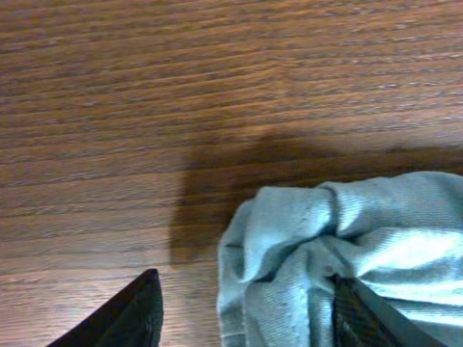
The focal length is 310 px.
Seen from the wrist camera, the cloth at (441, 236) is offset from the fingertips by 55 millimetres right.
